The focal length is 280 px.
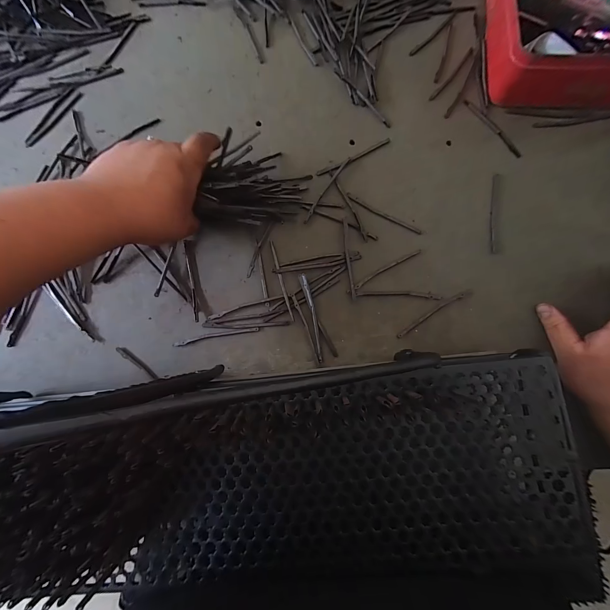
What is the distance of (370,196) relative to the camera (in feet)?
1.072

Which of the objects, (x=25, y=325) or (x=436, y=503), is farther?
(x=25, y=325)

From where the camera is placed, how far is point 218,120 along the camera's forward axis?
34.8cm

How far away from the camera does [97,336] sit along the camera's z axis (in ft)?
1.049

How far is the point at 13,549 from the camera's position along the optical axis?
189 millimetres

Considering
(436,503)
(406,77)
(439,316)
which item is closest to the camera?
(436,503)

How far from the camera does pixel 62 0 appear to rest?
0.360 m

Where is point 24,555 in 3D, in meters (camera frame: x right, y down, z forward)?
(-0.188, 0.167, 0.187)

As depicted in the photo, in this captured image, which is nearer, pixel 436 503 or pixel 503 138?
pixel 436 503

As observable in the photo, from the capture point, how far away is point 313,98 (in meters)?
0.348

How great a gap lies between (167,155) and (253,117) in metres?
0.158

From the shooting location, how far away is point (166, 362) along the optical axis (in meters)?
0.317

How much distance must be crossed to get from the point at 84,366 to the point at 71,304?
0.242 ft

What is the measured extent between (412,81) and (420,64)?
1.08 inches

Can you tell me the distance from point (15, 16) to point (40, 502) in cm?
59.0

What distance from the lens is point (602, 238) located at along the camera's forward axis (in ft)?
1.005

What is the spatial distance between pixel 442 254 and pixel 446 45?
0.276 metres

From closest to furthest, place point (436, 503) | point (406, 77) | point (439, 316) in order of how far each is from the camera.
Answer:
point (436, 503) → point (439, 316) → point (406, 77)

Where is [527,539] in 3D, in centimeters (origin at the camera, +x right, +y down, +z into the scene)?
(15.9, 16.7, 20.0)

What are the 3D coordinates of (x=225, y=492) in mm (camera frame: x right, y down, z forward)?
(-62, 145, 217)

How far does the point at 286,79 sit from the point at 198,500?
461 millimetres

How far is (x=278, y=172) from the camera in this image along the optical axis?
0.333m
